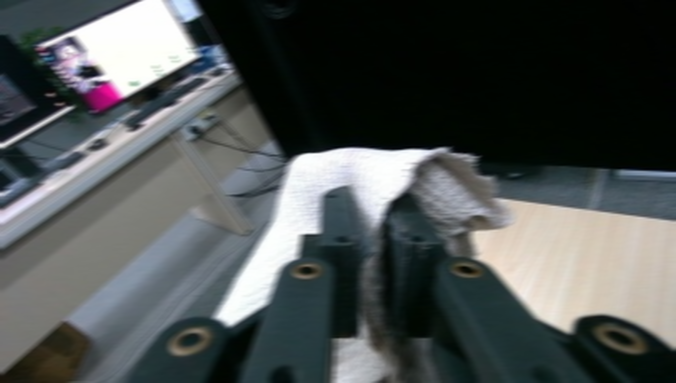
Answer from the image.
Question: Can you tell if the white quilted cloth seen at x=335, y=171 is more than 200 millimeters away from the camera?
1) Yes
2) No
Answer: 2) No

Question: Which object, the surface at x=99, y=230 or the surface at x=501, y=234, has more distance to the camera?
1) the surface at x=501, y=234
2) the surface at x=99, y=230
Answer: 2) the surface at x=99, y=230

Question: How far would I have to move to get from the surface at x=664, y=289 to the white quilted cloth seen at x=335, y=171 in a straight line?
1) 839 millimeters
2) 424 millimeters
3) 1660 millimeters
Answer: 2) 424 millimeters

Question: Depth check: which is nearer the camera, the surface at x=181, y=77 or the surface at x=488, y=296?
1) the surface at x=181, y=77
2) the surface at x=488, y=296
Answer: 2) the surface at x=488, y=296

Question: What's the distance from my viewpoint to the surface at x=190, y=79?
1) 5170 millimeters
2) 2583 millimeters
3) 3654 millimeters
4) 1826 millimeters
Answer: 4) 1826 millimeters

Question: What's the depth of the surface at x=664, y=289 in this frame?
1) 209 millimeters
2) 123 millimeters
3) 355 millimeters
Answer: 3) 355 millimeters

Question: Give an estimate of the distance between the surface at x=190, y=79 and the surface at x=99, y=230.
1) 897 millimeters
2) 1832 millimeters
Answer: 1) 897 millimeters

